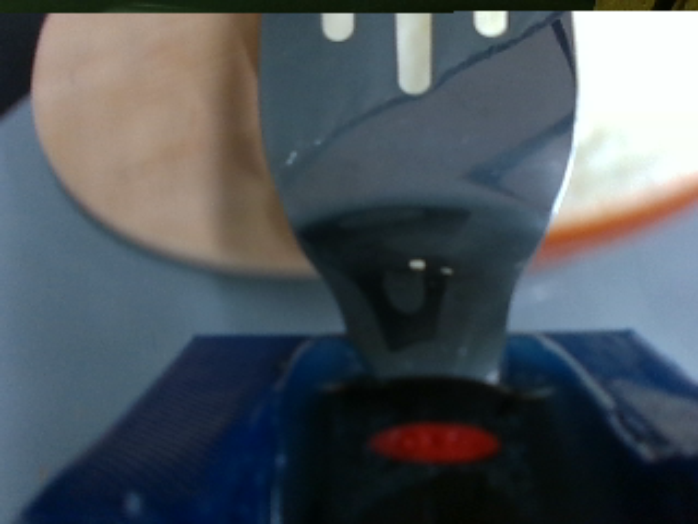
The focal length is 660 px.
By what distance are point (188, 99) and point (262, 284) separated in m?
0.046

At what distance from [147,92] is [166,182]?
23 millimetres

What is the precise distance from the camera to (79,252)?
6.37 inches

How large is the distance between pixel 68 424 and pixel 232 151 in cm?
7.2

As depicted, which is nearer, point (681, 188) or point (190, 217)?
point (681, 188)

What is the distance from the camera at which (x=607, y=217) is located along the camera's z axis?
0.123m

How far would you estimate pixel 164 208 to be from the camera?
148 millimetres

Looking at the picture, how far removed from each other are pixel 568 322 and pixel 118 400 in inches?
4.13

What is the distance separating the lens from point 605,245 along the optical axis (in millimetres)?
161

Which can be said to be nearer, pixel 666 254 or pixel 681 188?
pixel 681 188

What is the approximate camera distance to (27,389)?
0.505 feet

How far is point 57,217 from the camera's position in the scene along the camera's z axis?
0.165 metres

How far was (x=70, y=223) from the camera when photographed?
164 millimetres

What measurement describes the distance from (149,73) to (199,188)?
33 millimetres

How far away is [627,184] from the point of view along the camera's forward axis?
122 millimetres

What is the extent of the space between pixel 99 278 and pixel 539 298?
0.105m

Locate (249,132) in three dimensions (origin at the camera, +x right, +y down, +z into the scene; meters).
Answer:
(-0.025, -0.029, 0.152)

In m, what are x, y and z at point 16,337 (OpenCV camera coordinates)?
(-0.081, 0.018, 0.157)

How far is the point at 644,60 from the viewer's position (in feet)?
0.418

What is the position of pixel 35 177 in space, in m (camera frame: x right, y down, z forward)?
(-0.081, -0.021, 0.168)

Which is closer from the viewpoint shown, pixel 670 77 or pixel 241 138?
pixel 670 77
